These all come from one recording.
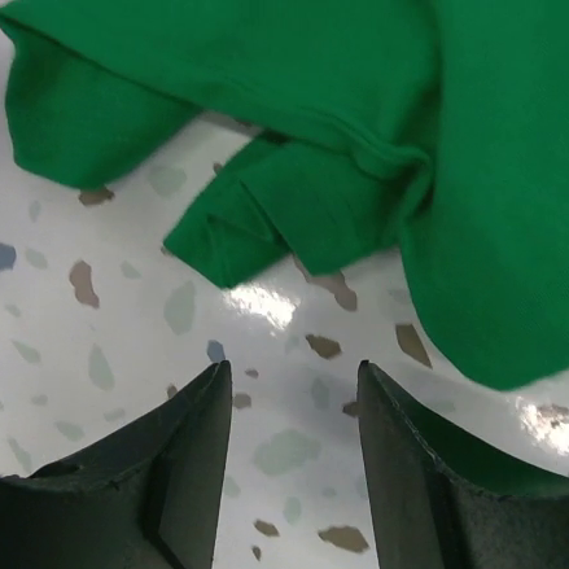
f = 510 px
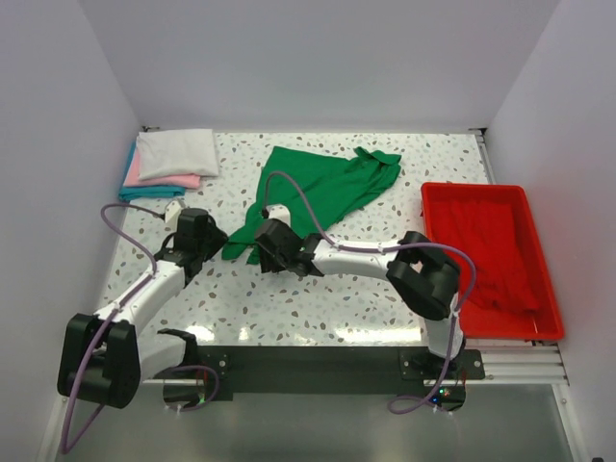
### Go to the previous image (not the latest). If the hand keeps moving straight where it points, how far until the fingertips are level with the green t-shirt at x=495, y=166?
Around 2.8 centimeters to go.

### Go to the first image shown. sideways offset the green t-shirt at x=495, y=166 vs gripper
Approximately 5.1 centimeters to the right.

